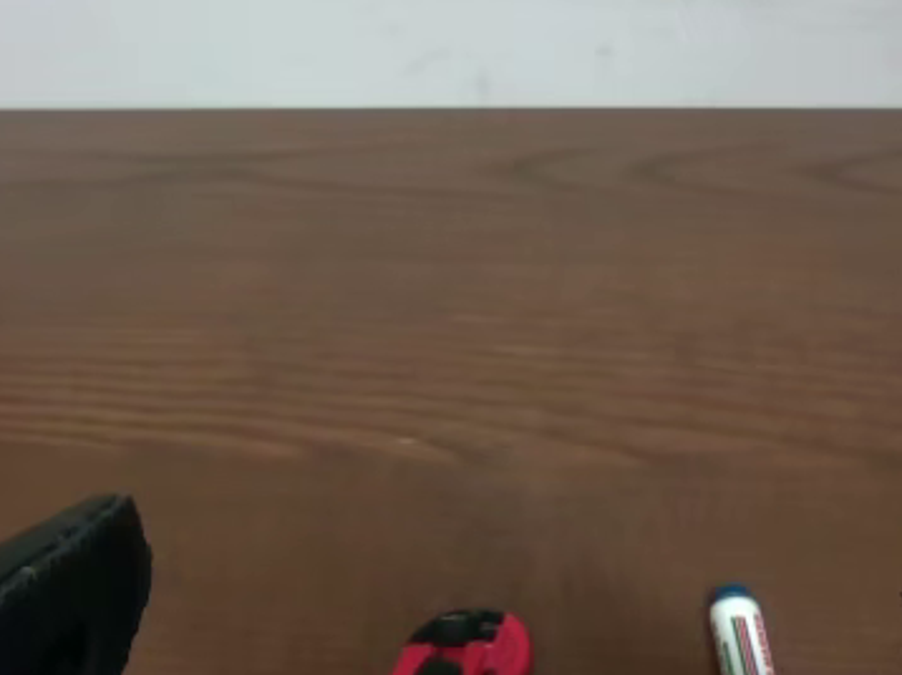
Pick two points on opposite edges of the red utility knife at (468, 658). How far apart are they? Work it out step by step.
Actual size ≈ 3.9 cm
Endpoints: (399, 658), (530, 658)
Apparent size = 530 − 399 = 131 px
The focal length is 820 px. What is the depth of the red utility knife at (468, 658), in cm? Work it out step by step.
Distance = focal length × actual size / apparent size = 820 × 3.9 / 131 = 24.4 cm
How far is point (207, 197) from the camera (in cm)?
50.9
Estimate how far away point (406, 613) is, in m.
0.268
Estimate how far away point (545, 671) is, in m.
0.251
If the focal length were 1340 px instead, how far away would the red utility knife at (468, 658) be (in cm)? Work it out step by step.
Distance = focal length × actual size / apparent size = 1340 × 3.9 / 131 = 39.9 cm
